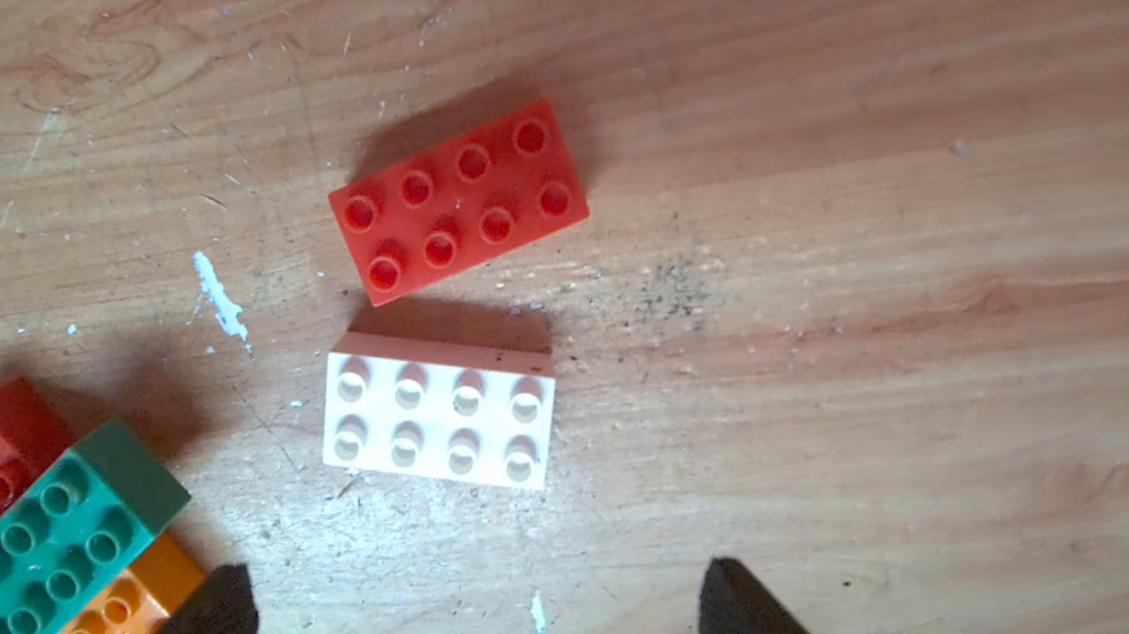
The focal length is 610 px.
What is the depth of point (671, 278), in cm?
18.1
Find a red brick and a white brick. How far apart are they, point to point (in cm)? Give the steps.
Red brick: at (459, 201), depth: about 16.3 cm
White brick: at (439, 420), depth: about 17.1 cm
Offset across the image: about 5.7 cm
Depth offset = 17.1 - 16.3 = 0.8 cm
Total distance = sqrt(offset across the image^2 + depth offset^2) = sqrt(5.7^2 + 0.8^2) = 5.8 cm
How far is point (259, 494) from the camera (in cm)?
19.9
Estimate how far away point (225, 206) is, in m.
0.185
